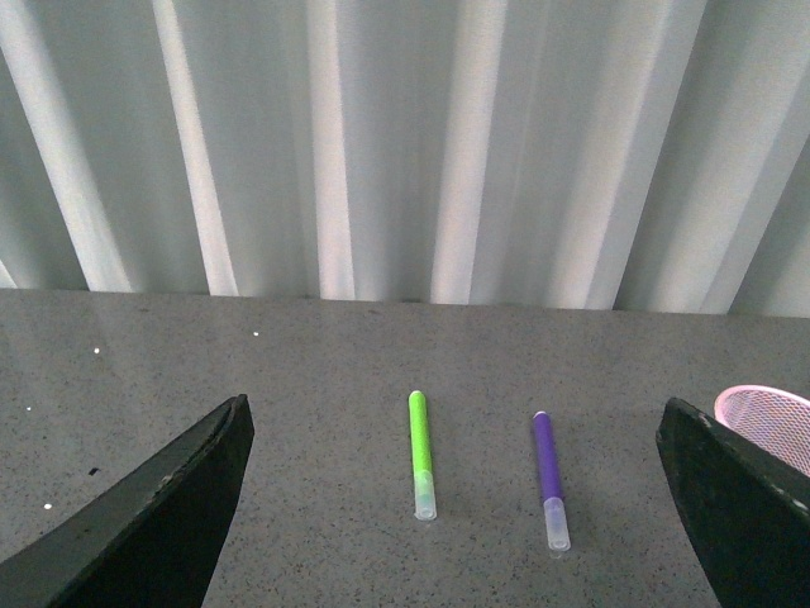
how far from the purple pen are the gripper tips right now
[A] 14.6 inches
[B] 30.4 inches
A
